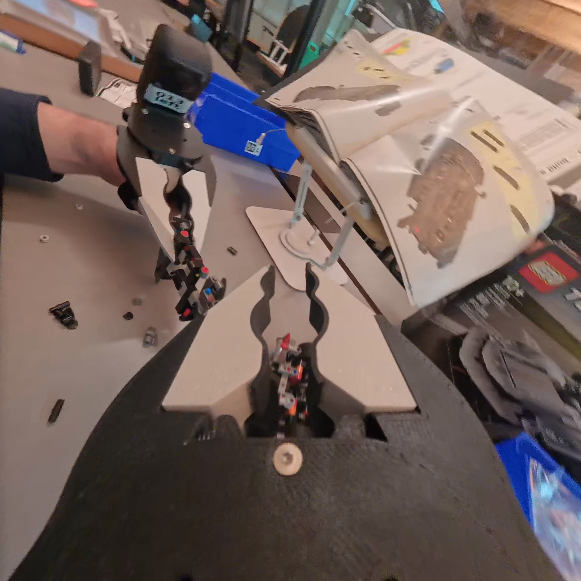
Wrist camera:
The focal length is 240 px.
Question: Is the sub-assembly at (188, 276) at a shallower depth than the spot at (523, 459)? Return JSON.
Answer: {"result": true}

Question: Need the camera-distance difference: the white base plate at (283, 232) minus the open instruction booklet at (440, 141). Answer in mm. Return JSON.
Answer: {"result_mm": 187}

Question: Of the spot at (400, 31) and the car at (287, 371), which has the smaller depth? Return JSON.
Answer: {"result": "car at (287, 371)"}

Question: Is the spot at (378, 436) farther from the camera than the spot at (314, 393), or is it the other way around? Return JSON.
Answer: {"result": "spot at (314, 393)"}

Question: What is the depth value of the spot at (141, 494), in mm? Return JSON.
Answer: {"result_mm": 44}

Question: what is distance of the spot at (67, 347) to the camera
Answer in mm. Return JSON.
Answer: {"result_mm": 225}

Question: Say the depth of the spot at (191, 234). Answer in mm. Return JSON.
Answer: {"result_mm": 248}

